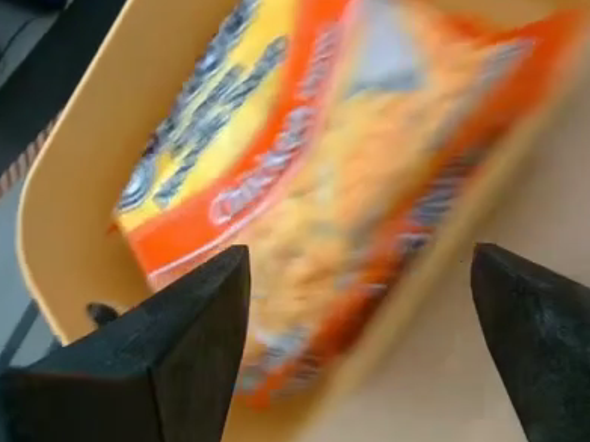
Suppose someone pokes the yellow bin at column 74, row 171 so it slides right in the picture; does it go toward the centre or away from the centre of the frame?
toward the centre
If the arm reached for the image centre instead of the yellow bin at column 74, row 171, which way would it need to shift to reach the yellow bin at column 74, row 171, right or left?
left
